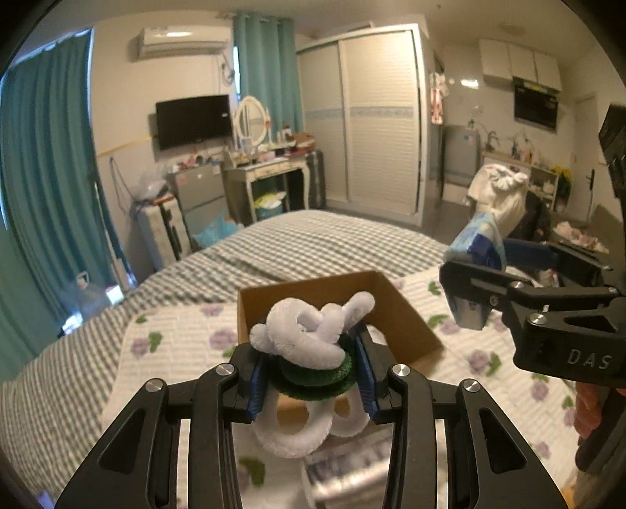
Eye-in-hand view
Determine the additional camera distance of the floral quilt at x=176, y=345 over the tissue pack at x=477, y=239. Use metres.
by 0.23 metres
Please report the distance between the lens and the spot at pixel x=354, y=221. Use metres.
The depth is 0.73 metres.
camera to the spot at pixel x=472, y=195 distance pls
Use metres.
Roughly 1.36 metres from the viewpoint.
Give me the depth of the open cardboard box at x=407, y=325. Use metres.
The camera is 0.30 metres from the open cardboard box at x=407, y=325.
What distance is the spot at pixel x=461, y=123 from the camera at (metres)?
Its depth is about 2.53 metres.
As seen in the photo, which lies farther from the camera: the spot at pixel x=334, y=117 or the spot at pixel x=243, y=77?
The spot at pixel x=334, y=117 is further.
